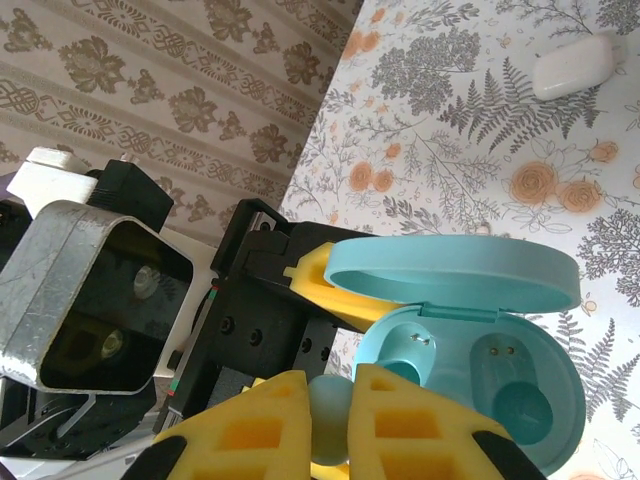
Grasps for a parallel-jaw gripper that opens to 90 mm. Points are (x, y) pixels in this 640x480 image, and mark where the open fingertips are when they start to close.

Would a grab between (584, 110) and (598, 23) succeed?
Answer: Yes

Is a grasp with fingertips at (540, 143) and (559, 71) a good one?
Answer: No

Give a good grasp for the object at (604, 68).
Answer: [[561, 41], [578, 108]]

